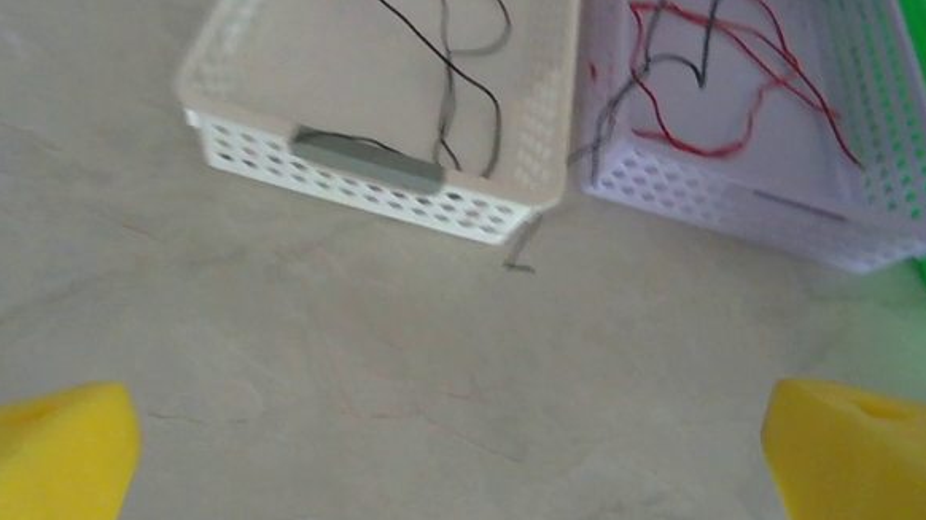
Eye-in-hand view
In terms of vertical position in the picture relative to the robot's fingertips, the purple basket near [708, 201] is further up.
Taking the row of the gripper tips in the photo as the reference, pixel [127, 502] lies below it.
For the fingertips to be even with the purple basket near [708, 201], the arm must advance 0.298 m.
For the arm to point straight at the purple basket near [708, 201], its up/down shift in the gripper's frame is 0.123 m down.
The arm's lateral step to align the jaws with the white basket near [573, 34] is 0.083 m to the right.
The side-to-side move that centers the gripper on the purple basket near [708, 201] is 0.176 m to the right.
